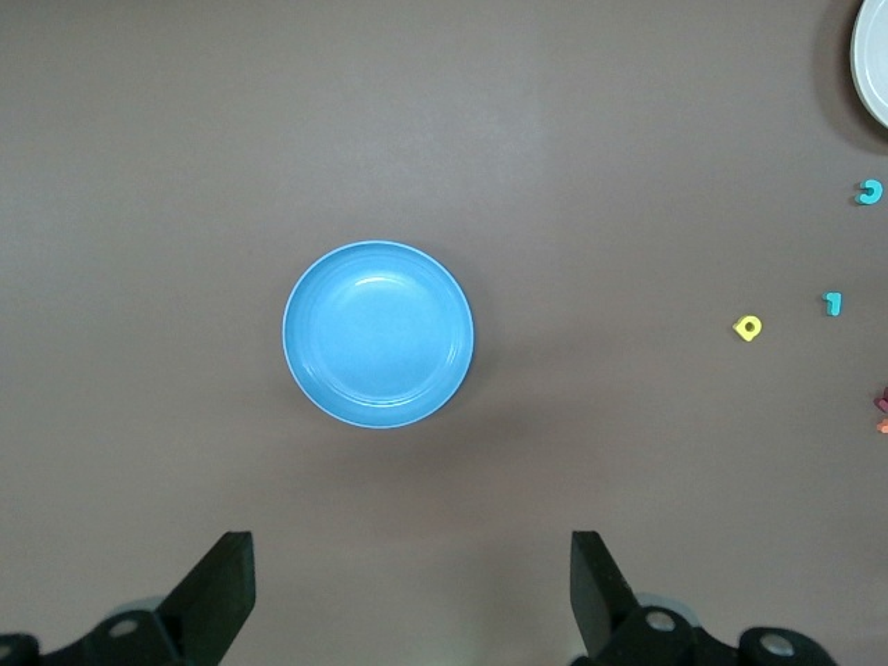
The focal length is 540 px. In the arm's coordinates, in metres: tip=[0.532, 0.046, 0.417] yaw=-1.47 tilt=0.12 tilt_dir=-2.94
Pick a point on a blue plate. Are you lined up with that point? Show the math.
Blue plate: at (378, 315)
Spot straight below the gripper: (433, 316)
Error right in the picture ≈ -0.059 m
Error up in the picture ≈ 0.002 m
Picture right, in the arm's axes = (cos(yaw), sin(yaw)) = (cos(-1.47), sin(-1.47)) = (0.101, -0.995)
Picture up, in the arm's axes = (-sin(yaw), cos(yaw)) = (0.995, 0.101)
Move = error right · picture right + error up · picture up = -0.059 · (0.101, -0.995) + 0.002 · (0.995, 0.101) = (-0.004, 0.059) m
Target = tip + move = (0.532, 0.046) + (-0.004, 0.059) = (0.528, 0.105) m
Distance to move = √((-0.004)² + 0.059²) = 0.059 m
Lined up (within 0.02 m)? 0.059 ≥ 0.02, so no
